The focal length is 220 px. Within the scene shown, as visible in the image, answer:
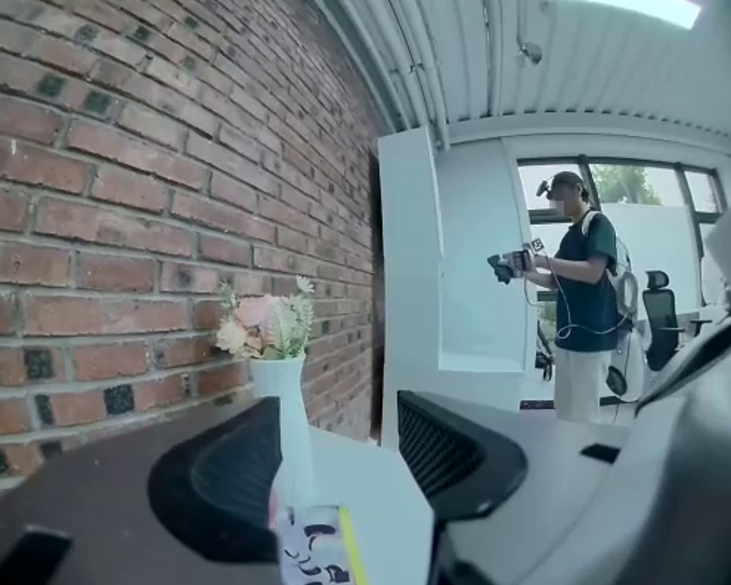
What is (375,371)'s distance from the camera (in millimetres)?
1085

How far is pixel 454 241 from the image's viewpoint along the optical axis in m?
2.026

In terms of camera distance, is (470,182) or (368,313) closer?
(368,313)

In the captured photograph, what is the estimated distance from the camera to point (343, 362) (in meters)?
0.770

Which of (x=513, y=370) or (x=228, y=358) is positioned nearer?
(x=228, y=358)

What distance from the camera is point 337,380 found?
72.6cm

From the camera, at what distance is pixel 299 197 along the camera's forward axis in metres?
0.545

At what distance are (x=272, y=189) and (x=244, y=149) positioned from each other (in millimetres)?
109

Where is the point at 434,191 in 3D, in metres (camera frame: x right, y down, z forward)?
(0.317, -0.444, 0.934)

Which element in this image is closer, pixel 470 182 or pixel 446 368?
pixel 446 368

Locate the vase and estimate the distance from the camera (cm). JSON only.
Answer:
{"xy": [288, 408], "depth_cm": 26.6}

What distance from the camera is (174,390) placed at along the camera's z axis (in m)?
0.254

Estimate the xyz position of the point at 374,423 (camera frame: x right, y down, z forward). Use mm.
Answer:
(58, 664, 1061)

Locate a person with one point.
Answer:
(581,291)

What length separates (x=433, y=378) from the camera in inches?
36.12

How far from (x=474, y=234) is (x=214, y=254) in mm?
2137

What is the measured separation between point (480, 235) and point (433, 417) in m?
2.227

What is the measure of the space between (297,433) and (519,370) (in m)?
0.917

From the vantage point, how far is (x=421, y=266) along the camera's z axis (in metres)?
0.951
